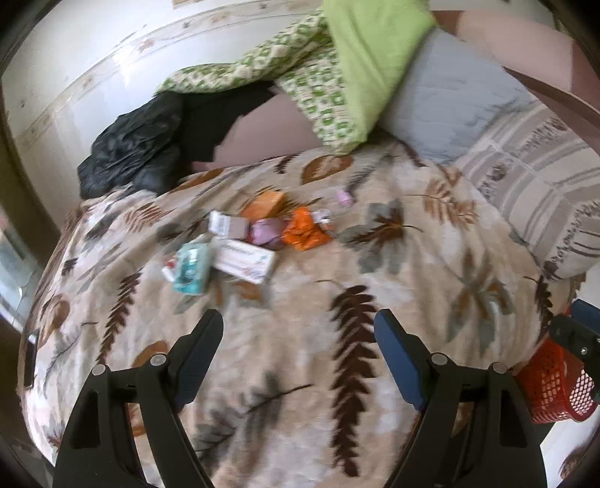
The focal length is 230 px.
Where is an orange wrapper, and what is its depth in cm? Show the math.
Position in the image: (303, 234)
Endpoints: (289, 244), (315, 223)
Size in pixels = √((315 − 289)² + (244 − 223)²) = 33 px
Physical size ≈ 4.8 cm
Distance = focal length × physical size ÷ size in pixels = 230 × 4.8 ÷ 33 = 33.5 cm
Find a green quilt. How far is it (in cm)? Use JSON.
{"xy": [340, 61], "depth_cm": 40.0}
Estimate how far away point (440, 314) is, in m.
0.230
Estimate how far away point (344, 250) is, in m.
0.332
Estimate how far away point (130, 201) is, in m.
0.517
